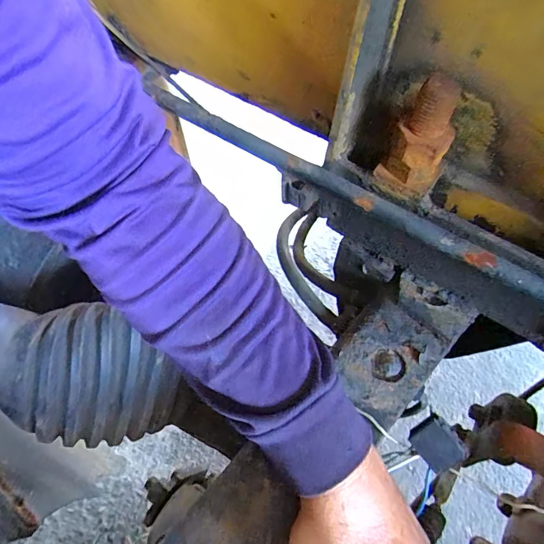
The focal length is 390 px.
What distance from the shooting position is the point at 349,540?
0.695 feet

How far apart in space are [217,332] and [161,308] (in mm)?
35

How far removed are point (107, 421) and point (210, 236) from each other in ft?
0.62

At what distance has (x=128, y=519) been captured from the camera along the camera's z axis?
0.80 metres

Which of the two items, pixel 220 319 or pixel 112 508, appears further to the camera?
pixel 112 508

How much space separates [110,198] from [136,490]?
0.81 metres

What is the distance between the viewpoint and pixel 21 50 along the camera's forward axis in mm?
166

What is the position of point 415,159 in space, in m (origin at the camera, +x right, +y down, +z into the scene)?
(0.093, -0.073, 0.253)

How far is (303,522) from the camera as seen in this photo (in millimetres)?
224

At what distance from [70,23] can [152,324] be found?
15.8 cm

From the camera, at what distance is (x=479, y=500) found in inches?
31.88

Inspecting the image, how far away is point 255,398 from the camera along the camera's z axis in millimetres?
228

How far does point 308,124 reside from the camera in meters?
0.34

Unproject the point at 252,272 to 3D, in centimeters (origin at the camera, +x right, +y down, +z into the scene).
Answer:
(-1.2, 0.1, 24.1)

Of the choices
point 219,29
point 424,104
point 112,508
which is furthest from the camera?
point 112,508

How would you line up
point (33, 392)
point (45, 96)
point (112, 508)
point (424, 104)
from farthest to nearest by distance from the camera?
point (112, 508) > point (33, 392) > point (424, 104) > point (45, 96)

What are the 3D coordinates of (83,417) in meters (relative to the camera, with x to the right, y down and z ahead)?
(-0.144, 0.111, 0.302)

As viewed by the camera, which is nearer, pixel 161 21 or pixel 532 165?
pixel 532 165

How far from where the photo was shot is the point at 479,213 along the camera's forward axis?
28.6 cm

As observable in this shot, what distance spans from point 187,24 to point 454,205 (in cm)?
27.1

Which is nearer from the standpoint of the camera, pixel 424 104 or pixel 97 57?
pixel 97 57

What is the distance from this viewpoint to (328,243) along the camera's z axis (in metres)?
0.70

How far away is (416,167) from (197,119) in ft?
0.55
